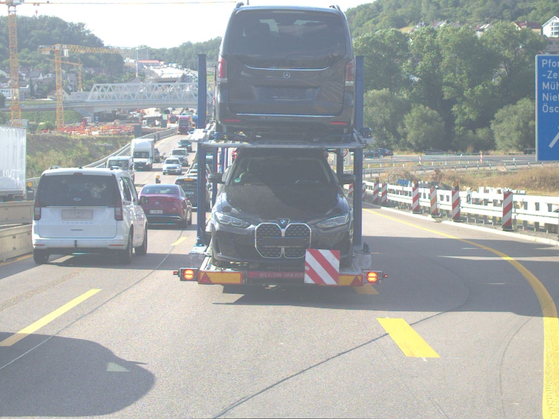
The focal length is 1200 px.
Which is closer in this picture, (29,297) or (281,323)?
(281,323)

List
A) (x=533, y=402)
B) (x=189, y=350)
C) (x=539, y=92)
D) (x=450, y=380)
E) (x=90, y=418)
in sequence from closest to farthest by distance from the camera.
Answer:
(x=90, y=418) → (x=533, y=402) → (x=450, y=380) → (x=189, y=350) → (x=539, y=92)

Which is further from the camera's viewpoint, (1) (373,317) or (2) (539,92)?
(2) (539,92)

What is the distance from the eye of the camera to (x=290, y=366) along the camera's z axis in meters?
9.84

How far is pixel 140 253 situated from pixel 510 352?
12432mm

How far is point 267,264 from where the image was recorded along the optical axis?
16.4 metres

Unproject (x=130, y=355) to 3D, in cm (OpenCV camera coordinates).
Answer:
(-131, 127, 1048)

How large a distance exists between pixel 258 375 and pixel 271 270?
6.88 meters

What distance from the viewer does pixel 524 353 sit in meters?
10.8

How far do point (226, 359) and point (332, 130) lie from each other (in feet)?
21.2

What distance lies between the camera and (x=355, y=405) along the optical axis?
8176 mm

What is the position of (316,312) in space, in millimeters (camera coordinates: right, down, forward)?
(434, 1199, 14066)

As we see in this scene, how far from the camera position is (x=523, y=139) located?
33987mm

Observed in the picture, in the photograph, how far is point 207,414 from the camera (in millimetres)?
7720

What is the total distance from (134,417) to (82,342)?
3418mm

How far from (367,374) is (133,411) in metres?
2.38

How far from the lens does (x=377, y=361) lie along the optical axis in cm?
1027

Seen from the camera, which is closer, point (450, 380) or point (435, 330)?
point (450, 380)

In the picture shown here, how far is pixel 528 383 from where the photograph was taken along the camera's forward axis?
9.26 meters

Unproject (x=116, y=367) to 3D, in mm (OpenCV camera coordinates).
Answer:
(-1323, 1267, 9682)

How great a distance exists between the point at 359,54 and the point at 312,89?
73 cm

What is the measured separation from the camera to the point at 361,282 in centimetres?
1483

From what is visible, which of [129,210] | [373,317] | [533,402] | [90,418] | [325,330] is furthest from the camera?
[129,210]
